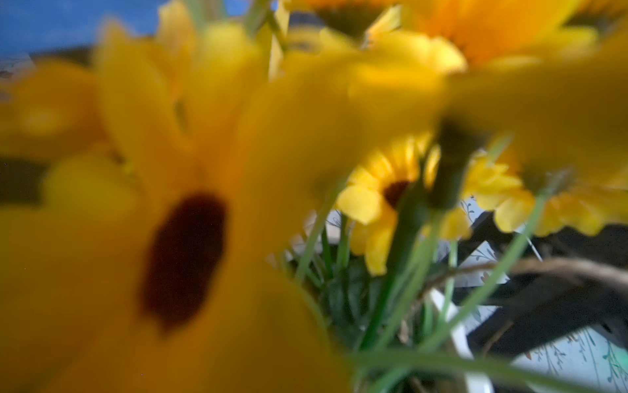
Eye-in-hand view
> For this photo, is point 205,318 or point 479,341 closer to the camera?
point 205,318
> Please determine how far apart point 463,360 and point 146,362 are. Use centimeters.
8.9 cm
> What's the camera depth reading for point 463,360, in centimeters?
7.3 cm
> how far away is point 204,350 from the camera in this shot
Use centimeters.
3.8 cm
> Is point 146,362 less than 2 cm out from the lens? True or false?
false
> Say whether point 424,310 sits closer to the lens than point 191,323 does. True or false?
false
